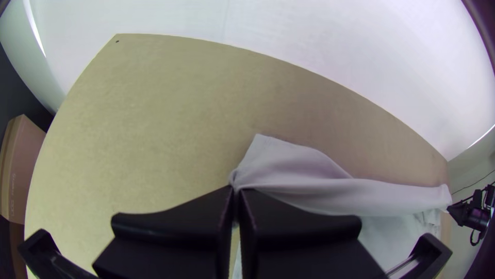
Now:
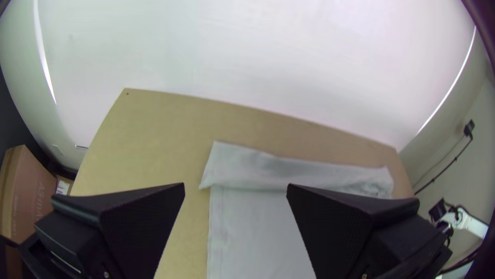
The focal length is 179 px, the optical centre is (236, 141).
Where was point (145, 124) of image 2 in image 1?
[129, 91]
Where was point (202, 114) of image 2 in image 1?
[238, 75]
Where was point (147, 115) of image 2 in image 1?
[136, 74]
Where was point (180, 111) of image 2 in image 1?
[197, 67]
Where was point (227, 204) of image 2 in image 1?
hidden
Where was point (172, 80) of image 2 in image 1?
[189, 15]
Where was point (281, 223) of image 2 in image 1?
out of view
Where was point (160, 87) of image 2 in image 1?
[168, 27]
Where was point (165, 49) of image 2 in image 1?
out of view
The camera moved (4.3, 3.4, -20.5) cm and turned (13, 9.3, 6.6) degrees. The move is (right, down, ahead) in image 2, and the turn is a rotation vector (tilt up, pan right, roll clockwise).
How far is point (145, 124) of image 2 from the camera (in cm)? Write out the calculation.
Same point in image 1: (129, 91)
Lens distortion: too large to triangulate
Depth ≈ 37.6 cm
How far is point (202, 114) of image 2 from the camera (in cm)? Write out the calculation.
Same point in image 1: (238, 75)
Lens distortion: small
Without the rotation = (238, 75) rotated by (-13, -9.3, -6.6) degrees = (204, 120)
Shift in y = 120 − 114 = 6 px, too small to triangulate
Depth ≈ 43.9 cm
